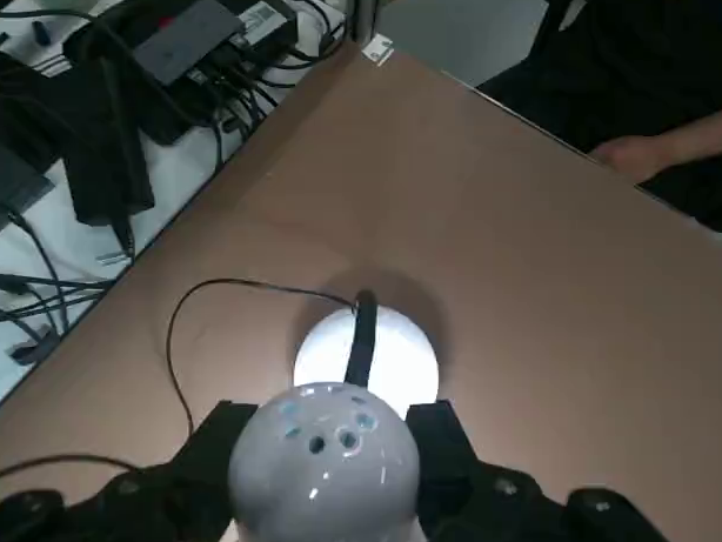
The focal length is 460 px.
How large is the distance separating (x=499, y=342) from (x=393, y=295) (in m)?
0.138

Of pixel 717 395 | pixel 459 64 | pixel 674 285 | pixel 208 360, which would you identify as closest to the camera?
pixel 208 360

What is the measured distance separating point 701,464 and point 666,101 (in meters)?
0.609

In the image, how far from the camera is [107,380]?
486mm

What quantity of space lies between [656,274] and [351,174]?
42.3 centimetres

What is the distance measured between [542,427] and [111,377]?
18.85 inches

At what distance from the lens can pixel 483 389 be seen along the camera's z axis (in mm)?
519

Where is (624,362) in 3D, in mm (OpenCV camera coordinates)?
(321, 112, 546)

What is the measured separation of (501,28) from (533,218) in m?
1.468

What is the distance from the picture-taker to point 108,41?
1.828ft

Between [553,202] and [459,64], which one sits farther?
[459,64]

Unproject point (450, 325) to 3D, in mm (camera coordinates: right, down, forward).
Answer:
(107, 65, 542)

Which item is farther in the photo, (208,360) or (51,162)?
(51,162)

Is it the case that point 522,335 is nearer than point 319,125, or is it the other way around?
point 522,335

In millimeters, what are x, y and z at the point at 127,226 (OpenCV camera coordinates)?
(-272, -52, 529)

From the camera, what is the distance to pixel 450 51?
1682 millimetres

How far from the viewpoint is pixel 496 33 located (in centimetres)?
173.4

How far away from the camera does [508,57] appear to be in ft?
5.579

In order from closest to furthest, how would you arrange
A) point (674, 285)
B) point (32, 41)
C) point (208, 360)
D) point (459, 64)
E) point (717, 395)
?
point (208, 360) → point (717, 395) → point (674, 285) → point (32, 41) → point (459, 64)

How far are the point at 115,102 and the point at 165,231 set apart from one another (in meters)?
0.158

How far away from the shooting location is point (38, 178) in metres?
0.541

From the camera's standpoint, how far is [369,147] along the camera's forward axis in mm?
616

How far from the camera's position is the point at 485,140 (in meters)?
0.638
